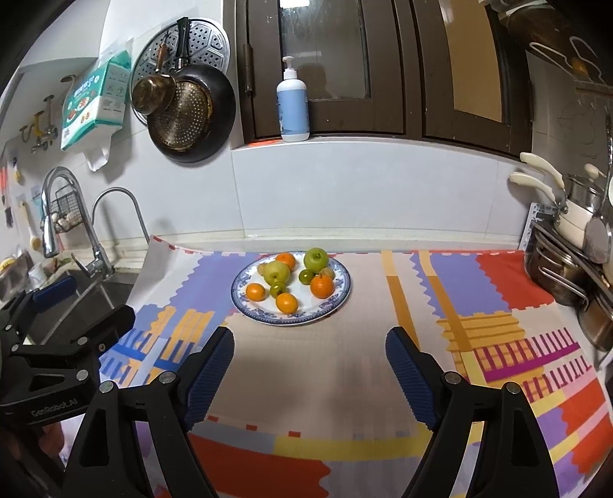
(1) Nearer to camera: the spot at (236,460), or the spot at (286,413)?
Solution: the spot at (236,460)
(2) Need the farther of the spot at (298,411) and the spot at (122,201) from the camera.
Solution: the spot at (122,201)
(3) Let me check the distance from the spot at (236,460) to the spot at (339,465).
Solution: about 109 mm
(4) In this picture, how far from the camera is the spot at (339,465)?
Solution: about 173 mm
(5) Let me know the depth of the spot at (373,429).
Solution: about 205 mm
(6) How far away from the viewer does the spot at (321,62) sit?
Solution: about 380 mm
